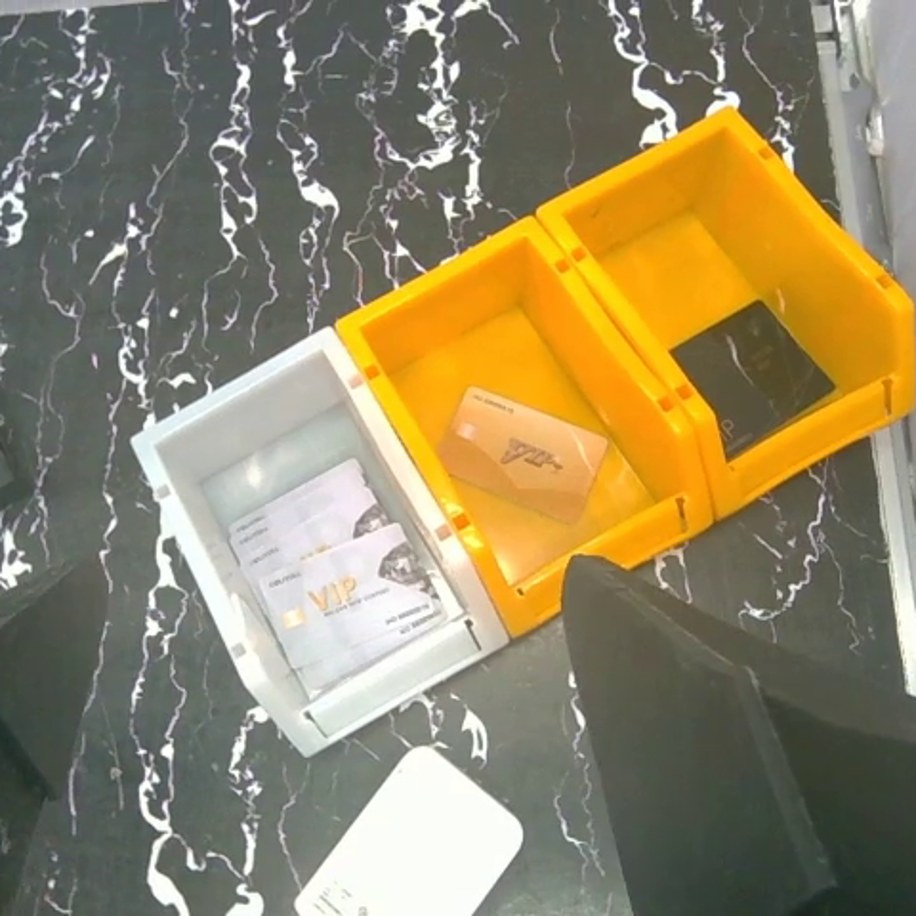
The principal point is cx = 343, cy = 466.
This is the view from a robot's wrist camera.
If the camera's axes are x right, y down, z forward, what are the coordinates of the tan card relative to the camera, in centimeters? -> (10.0, -0.8, 47.1)
